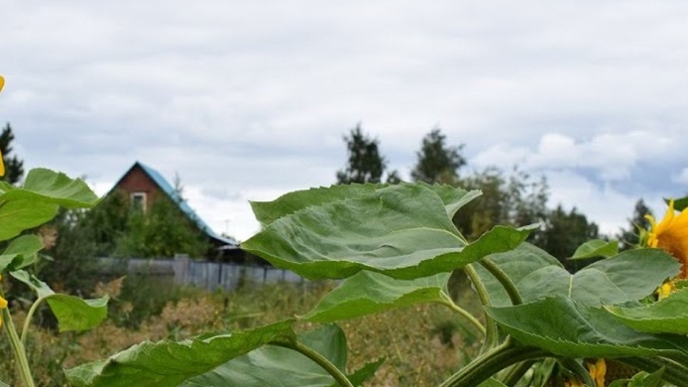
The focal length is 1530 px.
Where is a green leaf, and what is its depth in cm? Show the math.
Pixel: (378, 236)
Edges: (242, 245), (535, 228)
Apparent size = sqrt((535 - 242)^2 + (245 - 228)^2) = 293 px
True size ≈ 21.3 cm
Distance from the camera = focal length * true size / apparent size = 1530 * 21.3 / 293 = 111.2 cm
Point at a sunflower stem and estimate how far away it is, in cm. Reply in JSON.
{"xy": [467, 382], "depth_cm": 119.3}
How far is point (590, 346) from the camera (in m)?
1.071
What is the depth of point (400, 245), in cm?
111.2
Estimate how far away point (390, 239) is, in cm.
112.2
